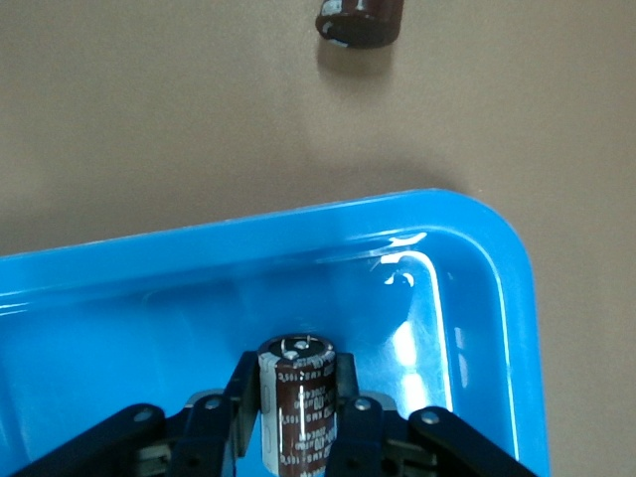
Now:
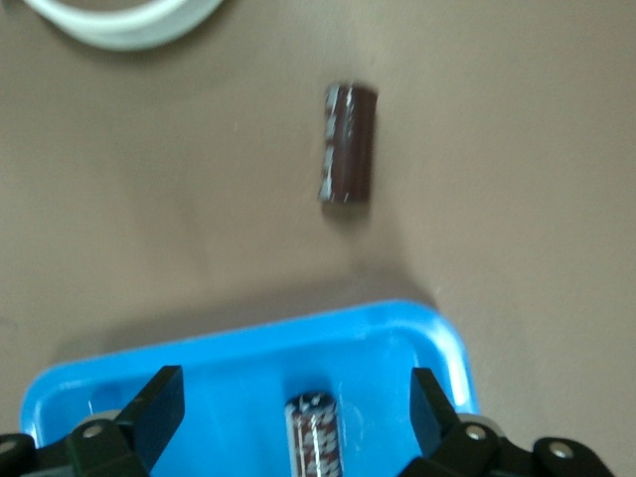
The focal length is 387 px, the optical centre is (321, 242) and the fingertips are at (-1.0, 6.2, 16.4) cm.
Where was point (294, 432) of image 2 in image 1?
[276, 393]
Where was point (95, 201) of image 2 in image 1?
out of view
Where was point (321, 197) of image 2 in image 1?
[325, 12]
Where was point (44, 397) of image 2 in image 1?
out of view
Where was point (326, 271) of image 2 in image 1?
[319, 155]
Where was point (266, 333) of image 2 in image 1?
[228, 231]
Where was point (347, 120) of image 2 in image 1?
out of view
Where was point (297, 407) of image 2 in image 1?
[280, 356]
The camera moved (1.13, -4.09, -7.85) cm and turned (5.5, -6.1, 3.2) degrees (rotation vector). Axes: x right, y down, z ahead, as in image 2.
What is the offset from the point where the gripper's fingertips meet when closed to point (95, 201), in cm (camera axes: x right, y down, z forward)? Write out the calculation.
Match in image 1: out of view, so can't triangulate
Depth by eye ≈ 24.9 cm
Right of the camera ≈ -14.7 cm
Down from the camera ≈ -2.7 cm
Offset = (right, down, depth) − fingertips = (-14.7, -2.7, 24.9) − (-1.0, 6.2, 16.4) = (-13.7, -8.9, 8.5) cm
Would closing now pinch that exact spot? no
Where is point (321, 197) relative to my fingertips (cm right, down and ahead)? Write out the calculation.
Match in image 1: (325, 12)
Lens distortion: small
Without the rotation = (325, 12) rotated by (-5.5, 6.1, -3.2) degrees = (354, 58)
Shift in y = 58 − 197 = -139 px
Pixels from centre = 58 − 242 = -184 px
Depth = (focal length × move down − pixels from centre × move ahead) / shift = (387 × (-4.09) − (-184) × (-7.85)) / (-139) = (-1582.83 − 1444.4) / (-139) = -3027.23 / (-139) = 21.8 cm
Right of the camera = (x − centre x) × depth / focal length = (321 − 321) × 21.8 / 387 = 0.0 cm
Down from the camera = (y − centre y) × depth / focal length = (197 − 242) × 21.8 / 387 = -2.5 cm
Offset = (right, down, depth) − fingertips = (0.0, -2.5, 21.8) − (-1.0, 6.2, 16.4) = (1.0, -8.7, 5.4) cm
Would closing now pinch that exact spot? no
